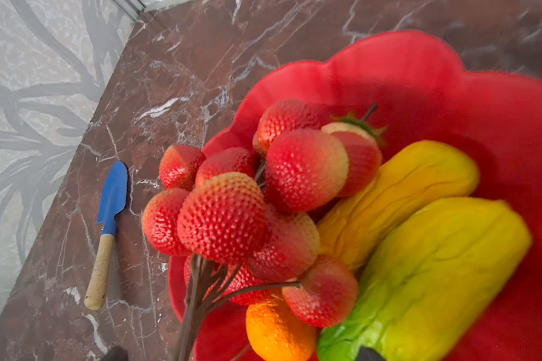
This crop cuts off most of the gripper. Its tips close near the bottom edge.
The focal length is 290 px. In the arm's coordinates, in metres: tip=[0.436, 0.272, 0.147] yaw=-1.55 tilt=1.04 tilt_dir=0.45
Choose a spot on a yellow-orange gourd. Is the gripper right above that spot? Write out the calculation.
Yellow-orange gourd: at (401, 192)
Spot straight below the gripper: (330, 350)
Offset right in the picture ≈ 0.056 m
Offset up in the picture ≈ 0.077 m
Picture right, in the arm's axes = (cos(yaw), sin(yaw)) = (cos(-1.55), sin(-1.55)) = (0.021, -1.000)
Picture up, in the arm's axes = (-sin(yaw), cos(yaw)) = (1.000, 0.021)
Move = offset right × picture right + offset up × picture up = 0.056 × (0.021, -1.000) + 0.077 × (1.000, 0.021) = (0.078, -0.054) m
Target = tip + move = (0.436, 0.272) + (0.078, -0.054) = (0.514, 0.218) m
Distance to move = √(0.078² + (-0.054)²) = 0.095 m
Lined up (within 0.02 m)? 0.095 ≥ 0.02, so no
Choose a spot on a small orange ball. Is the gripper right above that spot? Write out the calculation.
Small orange ball: at (277, 337)
Spot straight below the gripper: (330, 350)
Offset right in the picture ≈ -0.026 m
Offset up in the picture ≈ 0.008 m
Picture right, in the arm's axes = (cos(yaw), sin(yaw)) = (cos(-1.55), sin(-1.55)) = (0.021, -1.000)
Picture up, in the arm's axes = (-sin(yaw), cos(yaw)) = (1.000, 0.021)
Move = offset right × picture right + offset up × picture up = -0.026 × (0.021, -1.000) + 0.008 × (1.000, 0.021) = (0.007, 0.026) m
Target = tip + move = (0.436, 0.272) + (0.007, 0.026) = (0.443, 0.298) m
Distance to move = √(0.007² + 0.026²) = 0.027 m
Lined up (within 0.02 m)? 0.027 ≥ 0.02, so no
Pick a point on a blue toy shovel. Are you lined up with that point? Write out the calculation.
Blue toy shovel: at (111, 201)
Spot straight below the gripper: (330, 350)
Offset right in the picture ≈ -0.306 m
Offset up in the picture ≈ 0.180 m
Picture right, in the arm's axes = (cos(yaw), sin(yaw)) = (cos(-1.55), sin(-1.55)) = (0.021, -1.000)
Picture up, in the arm's axes = (-sin(yaw), cos(yaw)) = (1.000, 0.021)
Move = offset right × picture right + offset up × picture up = -0.306 × (0.021, -1.000) + 0.180 × (1.000, 0.021) = (0.174, 0.310) m
Target = tip + move = (0.436, 0.272) + (0.174, 0.310) = (0.610, 0.582) m
Distance to move = √(0.174² + 0.310²) = 0.355 m
Lined up (within 0.02 m)? 0.355 ≥ 0.02, so no
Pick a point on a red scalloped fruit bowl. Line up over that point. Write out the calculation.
Red scalloped fruit bowl: at (500, 118)
Spot straight below the gripper: (330, 350)
Offset right in the picture ≈ 0.108 m
Offset up in the picture ≈ 0.103 m
Picture right, in the arm's axes = (cos(yaw), sin(yaw)) = (cos(-1.55), sin(-1.55)) = (0.021, -1.000)
Picture up, in the arm's axes = (-sin(yaw), cos(yaw)) = (1.000, 0.021)
Move = offset right × picture right + offset up × picture up = 0.108 × (0.021, -1.000) + 0.103 × (1.000, 0.021) = (0.105, -0.106) m
Target = tip + move = (0.436, 0.272) + (0.105, -0.106) = (0.541, 0.166) m
Distance to move = √(0.105² + (-0.106)²) = 0.149 m
Already lined up (within 0.02 m)? 0.149 ≥ 0.02, so no
